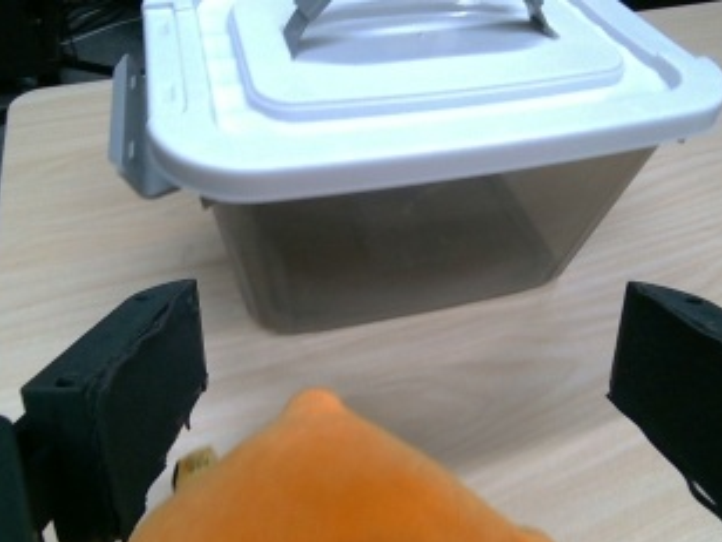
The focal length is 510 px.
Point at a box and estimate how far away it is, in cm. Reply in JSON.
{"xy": [409, 141], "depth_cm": 17.4}
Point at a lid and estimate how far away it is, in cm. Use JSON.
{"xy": [409, 92], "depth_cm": 19.1}
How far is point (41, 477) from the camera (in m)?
0.062
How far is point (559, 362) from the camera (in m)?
0.280
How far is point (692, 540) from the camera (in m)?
0.226
